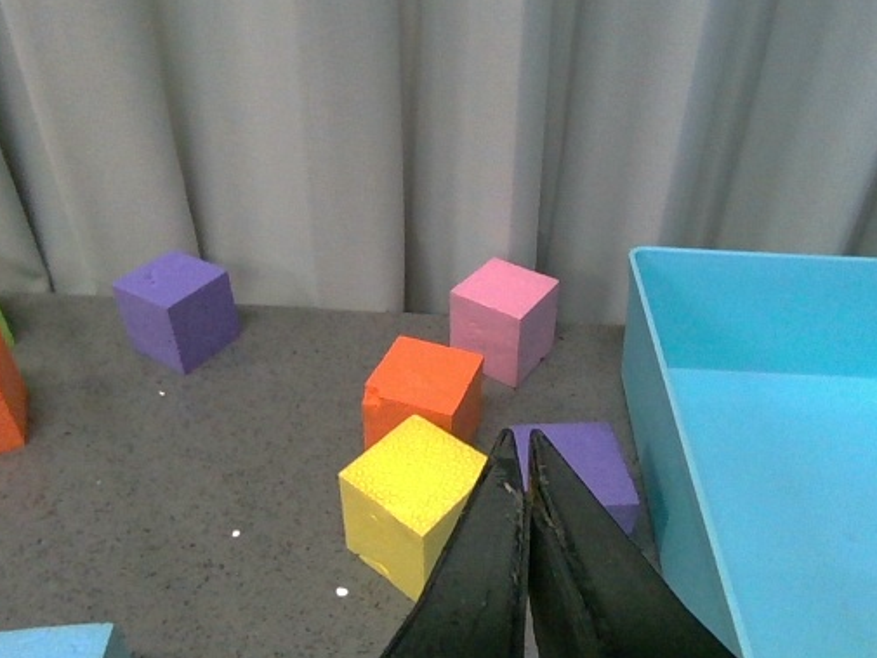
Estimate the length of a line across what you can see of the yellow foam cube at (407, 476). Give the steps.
Physical size: about 8.4 cm
Edges: (365, 562), (434, 424)
Size in the image = sqrt((434 - 365)^2 + (562 - 424)^2) = 154 px
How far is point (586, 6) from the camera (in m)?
0.493
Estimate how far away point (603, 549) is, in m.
0.075
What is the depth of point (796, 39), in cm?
50.1
